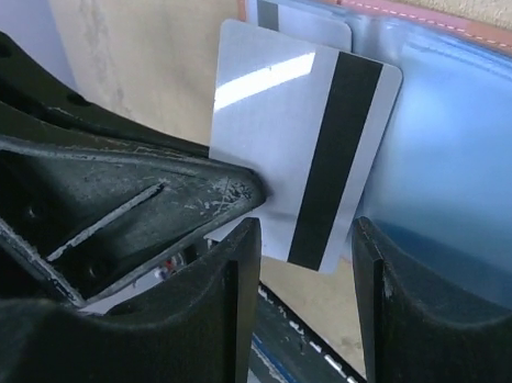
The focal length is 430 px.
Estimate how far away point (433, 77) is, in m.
0.112
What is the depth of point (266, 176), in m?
0.150
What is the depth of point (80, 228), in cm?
15.1
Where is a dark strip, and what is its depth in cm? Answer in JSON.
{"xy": [357, 74], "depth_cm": 12.5}
